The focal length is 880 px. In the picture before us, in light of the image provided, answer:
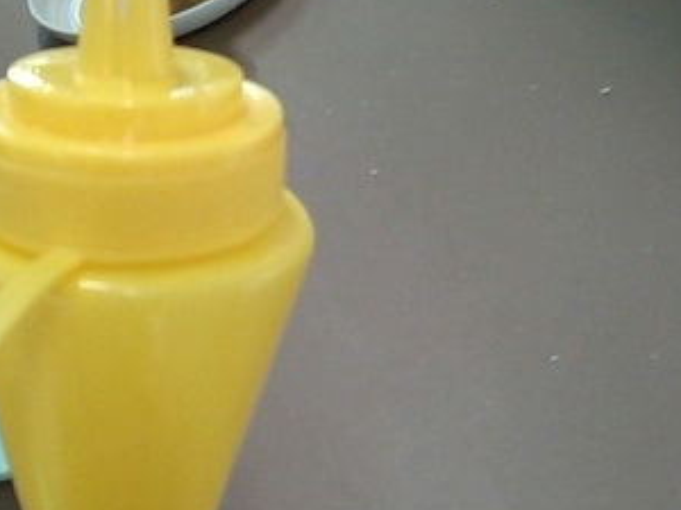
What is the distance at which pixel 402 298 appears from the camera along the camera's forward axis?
0.41m

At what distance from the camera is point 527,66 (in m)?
0.51

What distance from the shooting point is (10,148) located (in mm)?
90

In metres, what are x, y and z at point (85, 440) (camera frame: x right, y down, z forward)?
(-0.029, 0.021, 0.097)

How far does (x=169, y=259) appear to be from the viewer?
0.09 metres

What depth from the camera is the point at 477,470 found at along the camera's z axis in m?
0.34

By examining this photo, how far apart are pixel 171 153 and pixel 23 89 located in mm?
18

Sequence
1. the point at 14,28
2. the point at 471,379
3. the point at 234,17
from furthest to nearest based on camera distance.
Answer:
the point at 14,28 → the point at 234,17 → the point at 471,379

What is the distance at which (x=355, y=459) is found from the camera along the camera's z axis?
1.155 ft

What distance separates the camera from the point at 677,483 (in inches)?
12.88

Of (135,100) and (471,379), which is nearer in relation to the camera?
(135,100)

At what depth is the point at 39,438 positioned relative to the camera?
0.10 meters

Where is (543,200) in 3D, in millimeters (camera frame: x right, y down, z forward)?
(93, -25, 436)

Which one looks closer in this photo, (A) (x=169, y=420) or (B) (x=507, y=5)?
(A) (x=169, y=420)

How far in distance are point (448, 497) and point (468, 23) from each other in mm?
315

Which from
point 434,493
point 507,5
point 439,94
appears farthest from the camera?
point 507,5

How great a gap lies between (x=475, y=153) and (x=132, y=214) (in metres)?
0.39

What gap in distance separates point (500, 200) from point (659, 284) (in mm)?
84

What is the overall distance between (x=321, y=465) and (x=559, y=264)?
0.464ft

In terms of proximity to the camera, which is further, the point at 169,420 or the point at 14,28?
the point at 14,28

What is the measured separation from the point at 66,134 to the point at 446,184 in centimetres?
37.3

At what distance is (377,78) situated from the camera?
528mm

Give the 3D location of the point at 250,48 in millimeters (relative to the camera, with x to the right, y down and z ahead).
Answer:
(-59, -133, 576)
